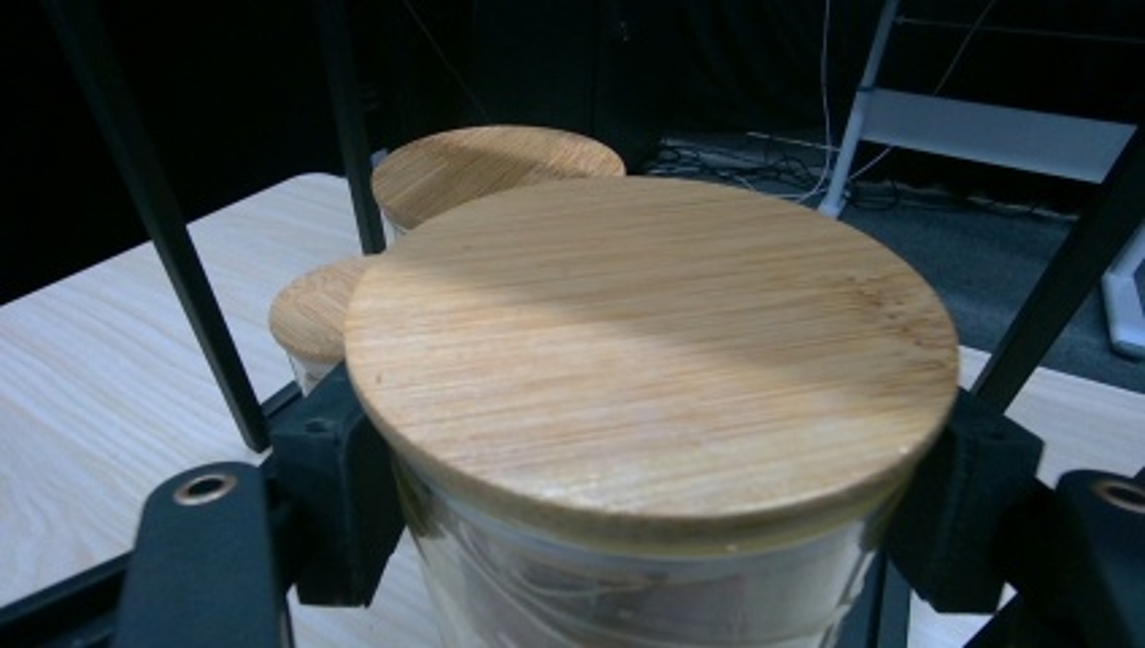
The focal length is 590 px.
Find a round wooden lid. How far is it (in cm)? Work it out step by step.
Location: (649, 338)
Endpoints: (349, 365), (954, 365)
Span in the image = 954 - 349 = 605 px
Real span ≈ 6.7 cm
Distance from the camera = focal length * real span / span in the image = 590 * 6.7 / 605 = 6.5 cm
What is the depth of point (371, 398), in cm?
6.1
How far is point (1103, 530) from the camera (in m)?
0.06
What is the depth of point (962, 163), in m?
1.85
